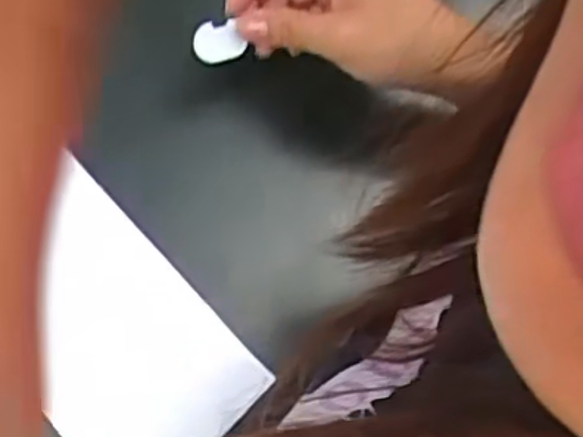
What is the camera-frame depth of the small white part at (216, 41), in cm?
44.0
